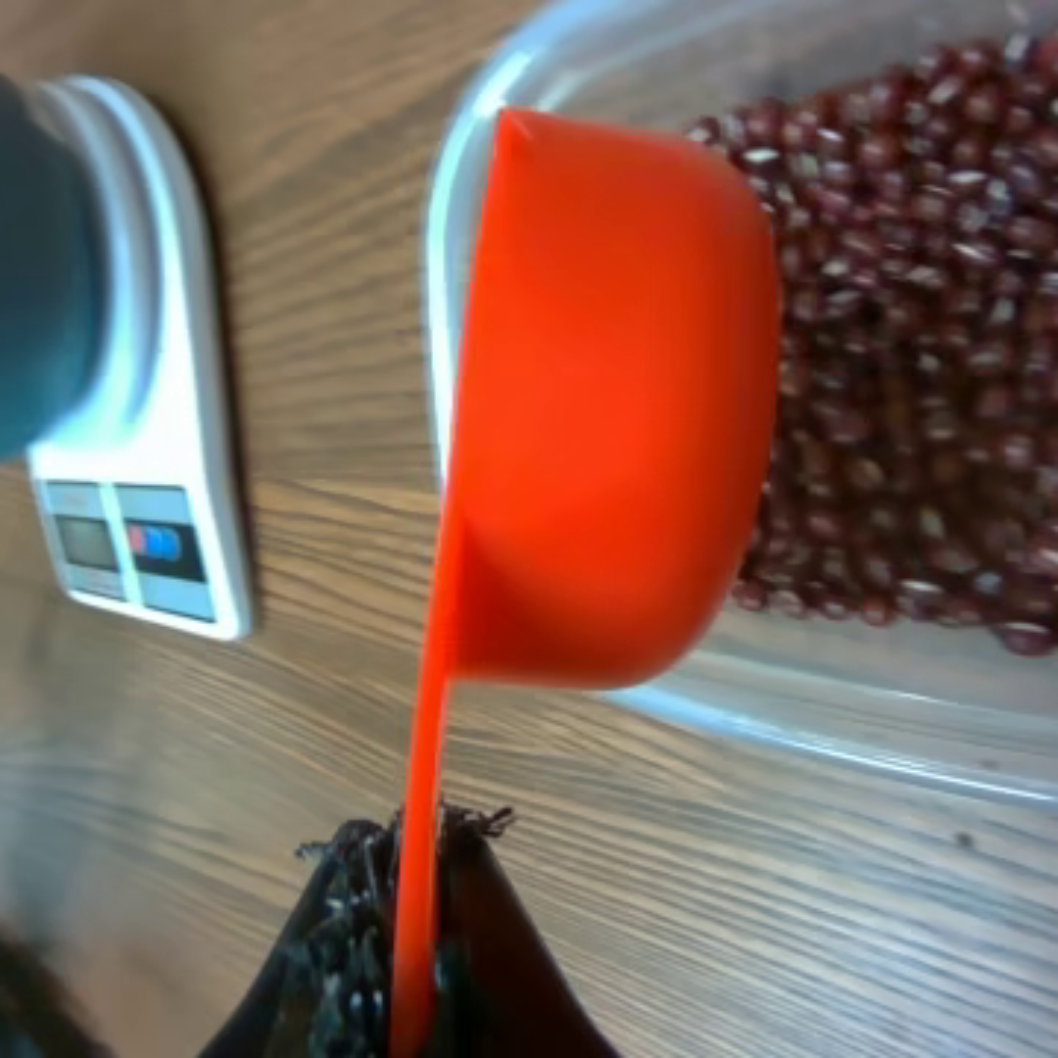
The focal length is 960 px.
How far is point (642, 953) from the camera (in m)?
0.260
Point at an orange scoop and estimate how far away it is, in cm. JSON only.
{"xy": [621, 348], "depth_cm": 9.4}
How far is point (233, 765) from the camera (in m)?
0.406
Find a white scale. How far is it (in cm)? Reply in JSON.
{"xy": [130, 465], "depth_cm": 38.3}
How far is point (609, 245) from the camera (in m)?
0.095
